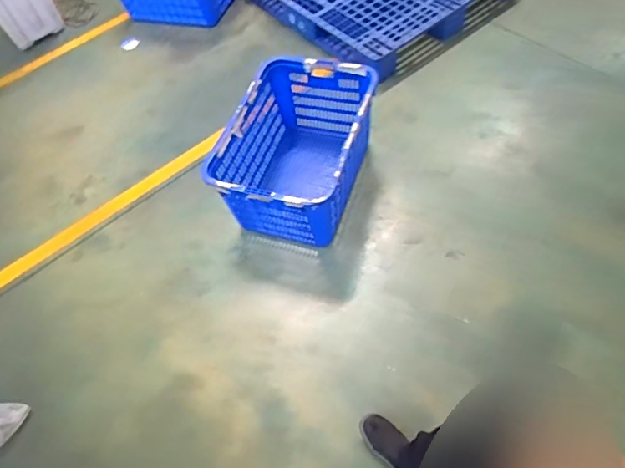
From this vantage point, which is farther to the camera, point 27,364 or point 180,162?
point 180,162

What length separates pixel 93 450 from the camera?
5.239 feet

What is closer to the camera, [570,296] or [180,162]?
[570,296]

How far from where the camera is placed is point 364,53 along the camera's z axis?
2.206 m

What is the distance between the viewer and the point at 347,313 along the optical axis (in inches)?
66.00

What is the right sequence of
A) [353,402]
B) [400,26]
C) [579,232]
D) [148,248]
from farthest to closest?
[400,26]
[148,248]
[579,232]
[353,402]

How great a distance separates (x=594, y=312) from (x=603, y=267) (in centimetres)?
17.7

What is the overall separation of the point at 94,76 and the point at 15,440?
1.485m

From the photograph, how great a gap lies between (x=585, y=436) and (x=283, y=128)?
1591 millimetres

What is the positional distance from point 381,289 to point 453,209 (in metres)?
0.441

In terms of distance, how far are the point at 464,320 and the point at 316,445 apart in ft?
2.092

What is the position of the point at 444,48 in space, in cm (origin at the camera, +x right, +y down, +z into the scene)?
(63.8, -89.6, 224.9)

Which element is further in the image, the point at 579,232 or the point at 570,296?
the point at 579,232

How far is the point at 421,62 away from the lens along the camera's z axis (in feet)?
7.160

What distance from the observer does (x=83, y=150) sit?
2142 mm

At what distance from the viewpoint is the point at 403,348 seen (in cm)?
159.3

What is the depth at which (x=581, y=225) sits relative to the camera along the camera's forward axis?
1.704m

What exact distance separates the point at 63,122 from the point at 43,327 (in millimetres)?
927

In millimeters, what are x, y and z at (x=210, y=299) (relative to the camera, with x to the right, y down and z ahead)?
(-371, 239, 1704)

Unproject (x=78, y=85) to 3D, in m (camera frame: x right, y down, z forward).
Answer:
(-1.041, -0.659, 2.074)

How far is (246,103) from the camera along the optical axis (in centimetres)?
182.2

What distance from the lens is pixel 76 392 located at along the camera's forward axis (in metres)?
1.671

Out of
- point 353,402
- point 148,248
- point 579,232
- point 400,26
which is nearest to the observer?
point 353,402
